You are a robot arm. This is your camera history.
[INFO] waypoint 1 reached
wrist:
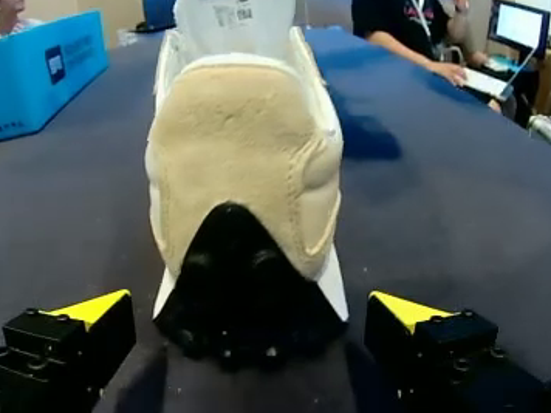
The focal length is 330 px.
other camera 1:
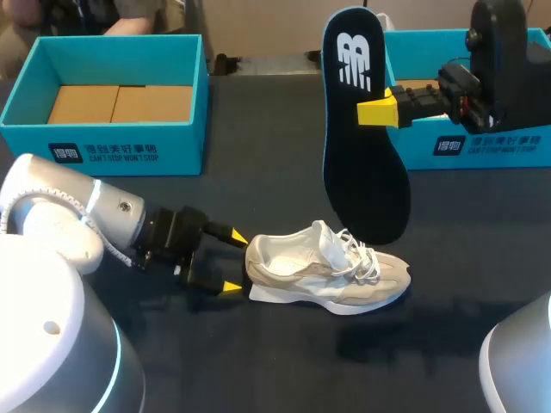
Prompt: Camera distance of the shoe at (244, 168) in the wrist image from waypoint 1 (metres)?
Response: 0.101

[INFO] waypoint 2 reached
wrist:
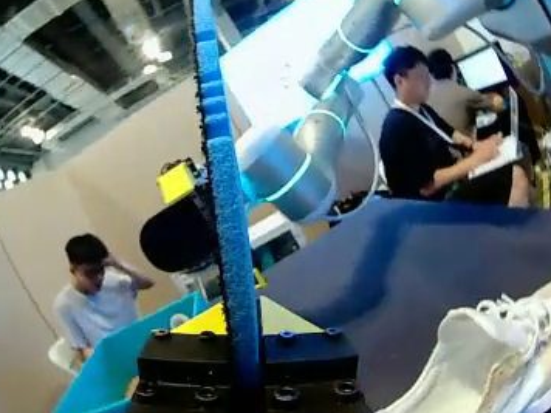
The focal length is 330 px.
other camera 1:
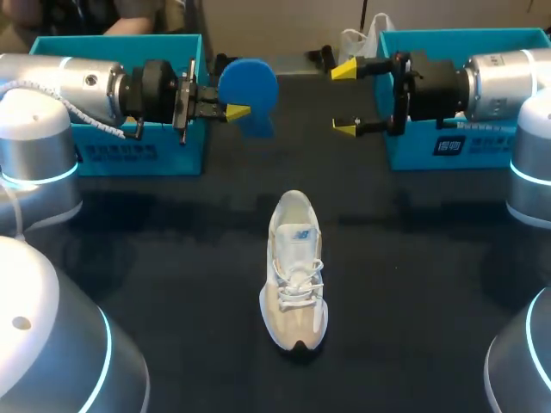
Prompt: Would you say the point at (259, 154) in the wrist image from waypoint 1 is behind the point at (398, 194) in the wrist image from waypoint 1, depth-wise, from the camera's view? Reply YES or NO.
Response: NO

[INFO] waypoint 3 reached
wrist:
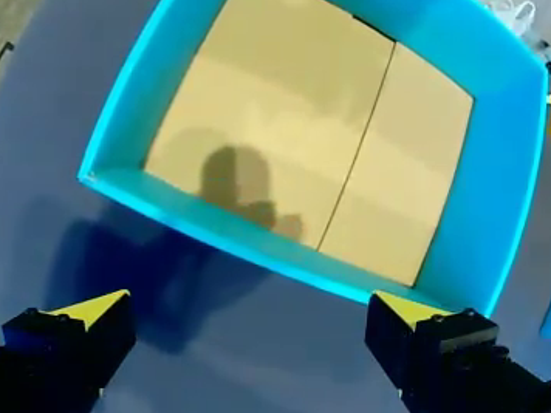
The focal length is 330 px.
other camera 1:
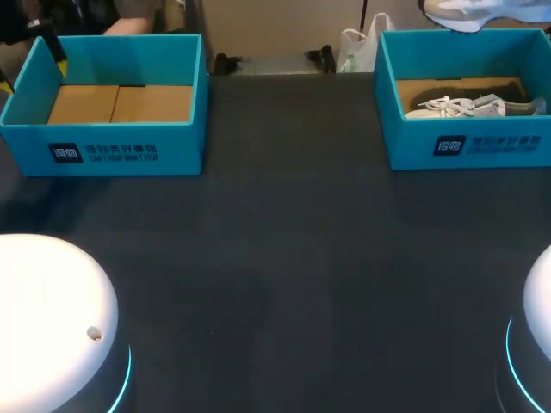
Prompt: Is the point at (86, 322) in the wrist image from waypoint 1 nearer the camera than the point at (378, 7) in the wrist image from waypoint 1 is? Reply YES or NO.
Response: YES

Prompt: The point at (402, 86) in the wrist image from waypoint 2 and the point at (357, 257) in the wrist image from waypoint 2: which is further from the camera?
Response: point at (402, 86) in the wrist image from waypoint 2

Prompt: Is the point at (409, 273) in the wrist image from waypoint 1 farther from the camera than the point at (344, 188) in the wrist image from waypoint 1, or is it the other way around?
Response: point at (344, 188) in the wrist image from waypoint 1

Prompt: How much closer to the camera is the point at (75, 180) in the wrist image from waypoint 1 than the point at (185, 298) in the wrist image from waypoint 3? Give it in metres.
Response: 0.093

